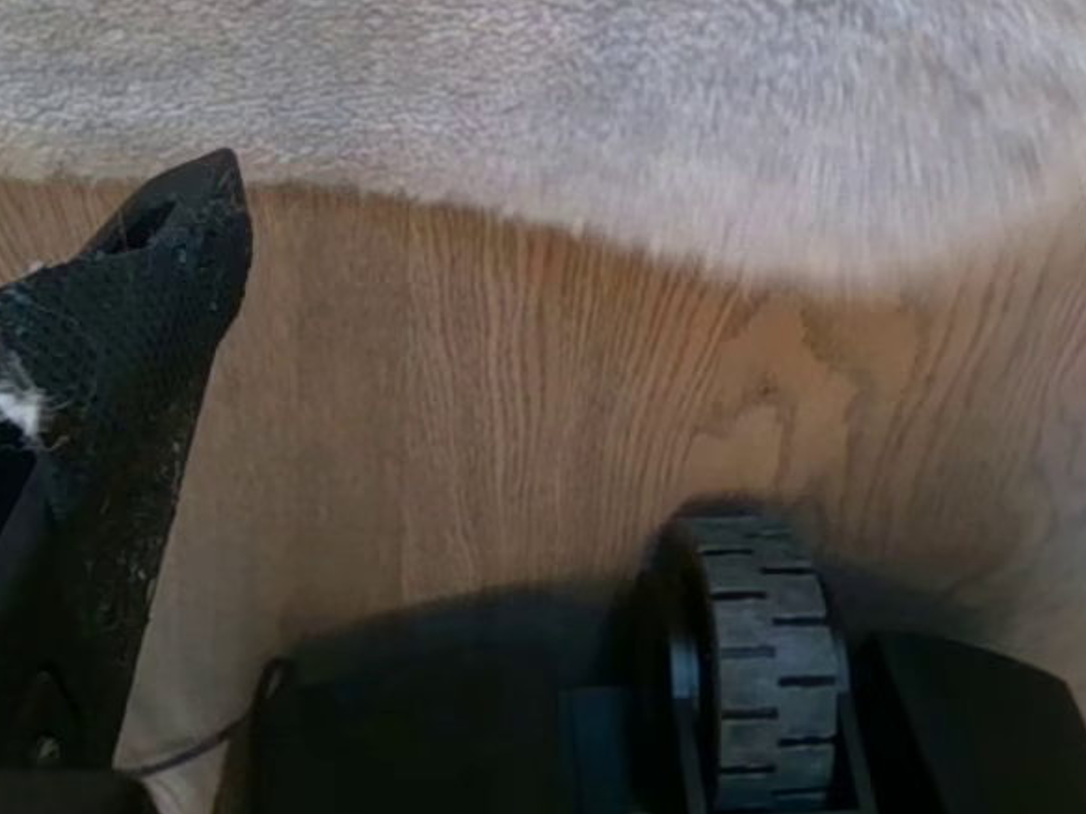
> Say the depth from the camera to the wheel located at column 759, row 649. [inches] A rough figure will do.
21 inches
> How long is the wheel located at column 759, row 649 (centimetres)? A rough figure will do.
13 centimetres
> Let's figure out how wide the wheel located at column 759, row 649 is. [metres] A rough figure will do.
0.08 metres
